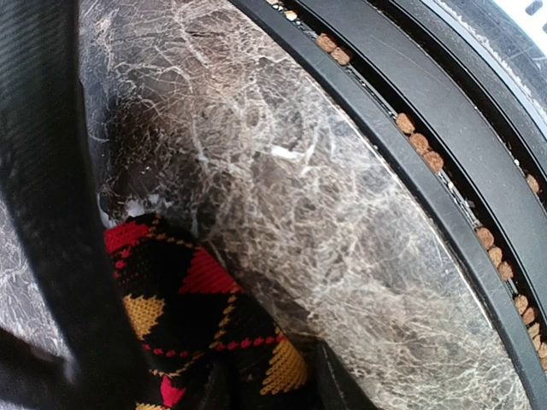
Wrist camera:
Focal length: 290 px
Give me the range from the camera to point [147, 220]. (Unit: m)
It's about 0.107 metres away.
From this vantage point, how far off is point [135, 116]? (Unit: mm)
It's roughly 121 millimetres from the lens.
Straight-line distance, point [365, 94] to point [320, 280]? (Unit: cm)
Roughly 6.7 centimetres in a straight line.
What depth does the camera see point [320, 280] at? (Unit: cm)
Depth: 9.7 centimetres.
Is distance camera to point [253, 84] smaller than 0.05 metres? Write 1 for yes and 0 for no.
0
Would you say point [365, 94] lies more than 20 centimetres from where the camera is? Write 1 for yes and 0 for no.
0
